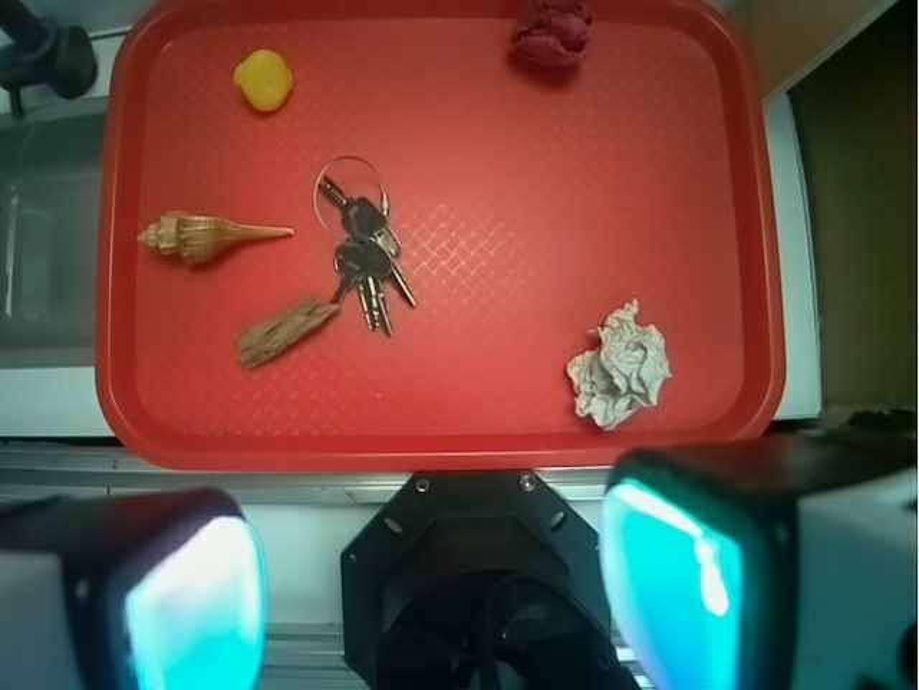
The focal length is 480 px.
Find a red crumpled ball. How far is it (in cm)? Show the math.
Pixel: (550, 30)
Opposite edges: (511, 34), (588, 34)
Apparent size = 588 - 511 = 77 px
Real size ≈ 4.5 cm
Distance from the camera = focal length · real size / apparent size = 480 · 4.5 / 77 = 28.1 cm
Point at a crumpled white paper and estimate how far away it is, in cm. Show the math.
Pixel: (621, 365)
Opposite edges: (575, 404), (663, 336)
Apparent size = √((663 - 575)² + (404 - 336)²) = 111 px
Real size ≈ 6.6 cm
Distance from the camera = focal length · real size / apparent size = 480 · 6.6 / 111 = 28.5 cm
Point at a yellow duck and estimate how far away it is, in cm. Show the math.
Pixel: (263, 76)
Opposite edges: (246, 57), (283, 101)
Apparent size = √((283 - 246)² + (101 - 57)²) = 57 px
Real size ≈ 3.1 cm
Distance from the camera = focal length · real size / apparent size = 480 · 3.1 / 57 = 26.1 cm
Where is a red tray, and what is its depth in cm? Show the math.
Pixel: (461, 417)
Opposite edges: (99, 235), (774, 235)
Apparent size = 774 - 99 = 675 px
Real size ≈ 40.5 cm
Distance from the camera = focal length · real size / apparent size = 480 · 40.5 / 675 = 28.8 cm
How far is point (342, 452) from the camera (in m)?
0.266
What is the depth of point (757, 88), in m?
0.281
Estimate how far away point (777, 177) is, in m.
0.294
